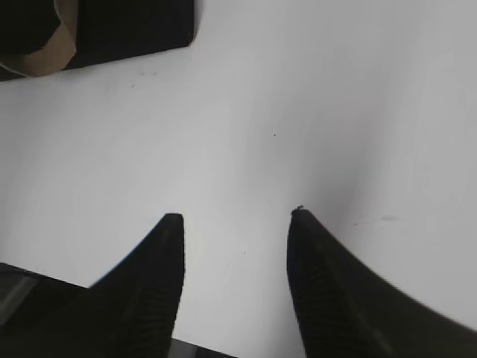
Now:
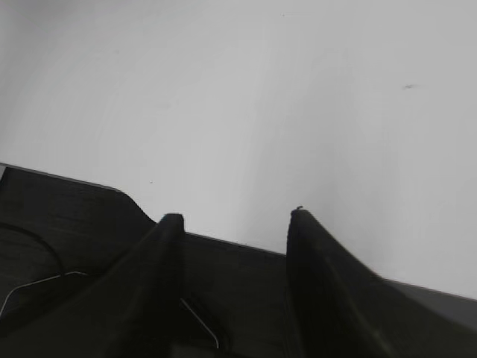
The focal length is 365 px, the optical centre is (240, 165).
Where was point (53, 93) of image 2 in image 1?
[43, 195]
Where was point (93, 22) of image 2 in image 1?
[76, 116]
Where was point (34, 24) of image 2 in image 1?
[16, 114]
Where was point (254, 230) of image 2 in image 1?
[223, 340]
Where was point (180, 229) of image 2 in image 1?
on the gripper
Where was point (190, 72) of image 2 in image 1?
[173, 183]
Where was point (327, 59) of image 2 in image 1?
[307, 181]
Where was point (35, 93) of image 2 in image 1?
[27, 193]
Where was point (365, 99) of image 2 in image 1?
[337, 228]
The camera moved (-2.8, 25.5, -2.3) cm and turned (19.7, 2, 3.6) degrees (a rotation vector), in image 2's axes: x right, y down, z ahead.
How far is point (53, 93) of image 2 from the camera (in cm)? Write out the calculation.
Same point in image 1: (43, 195)
Lens distortion: small
Corrected for the turn = (43, 195) rotated by (-19.7, -2, -3.6) degrees = (12, 348)
Shift in y = 348 − 93 = 255 px
Pixels from centre = 348 − 165 = 183 px
Depth = (focal length × move down − pixels from centre × move ahead) / shift = (365 × 25.5 − 183 × (-2.3)) / 255 = (9307.5 − (-420.9)) / 255 = 9728.4 / 255 = 38.2 cm
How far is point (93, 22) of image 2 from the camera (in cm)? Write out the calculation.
Same point in image 1: (76, 116)
Lens distortion: small
Corrected for the turn = (76, 116) rotated by (-19.7, -2, -3.6) degrees = (58, 254)
Shift in y = 254 − 22 = 232 px
Pixels from centre = 254 − 165 = 89 px
Depth = (focal length × move down − pixels from centre × move ahead) / shift = (365 × 25.5 − 89 × (-2.3)) / 232 = (9307.5 − (-204.7)) / 232 = 9512.2 / 232 = 41.0 cm
